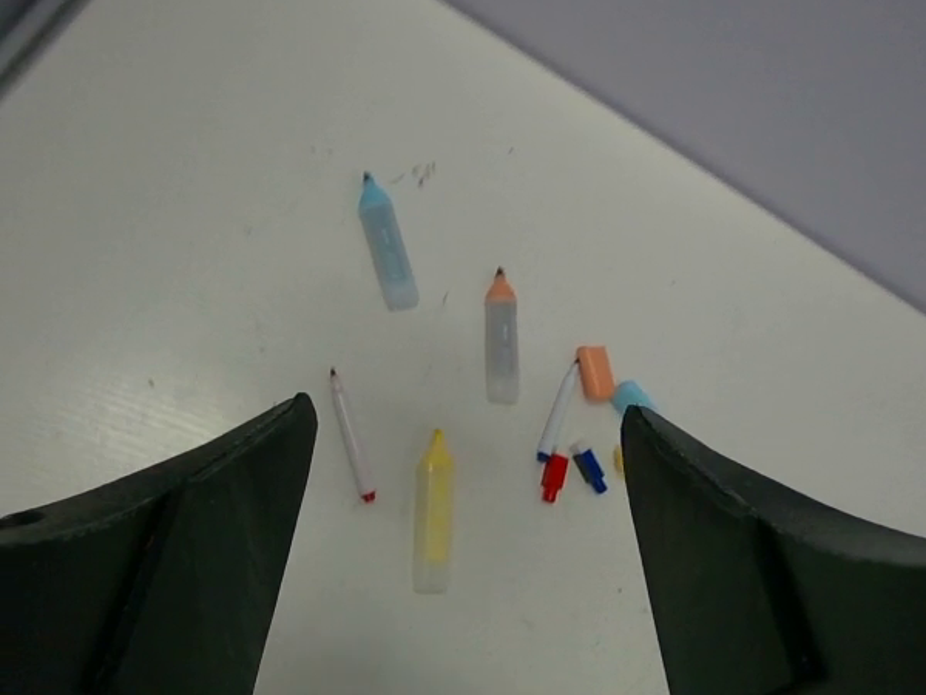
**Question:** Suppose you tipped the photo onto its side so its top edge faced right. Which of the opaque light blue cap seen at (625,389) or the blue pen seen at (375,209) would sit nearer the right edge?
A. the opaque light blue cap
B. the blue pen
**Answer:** B

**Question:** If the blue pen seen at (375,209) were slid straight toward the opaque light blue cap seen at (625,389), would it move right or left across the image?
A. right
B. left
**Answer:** A

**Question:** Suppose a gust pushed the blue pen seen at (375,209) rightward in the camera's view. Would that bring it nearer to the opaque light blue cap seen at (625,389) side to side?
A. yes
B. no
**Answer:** A

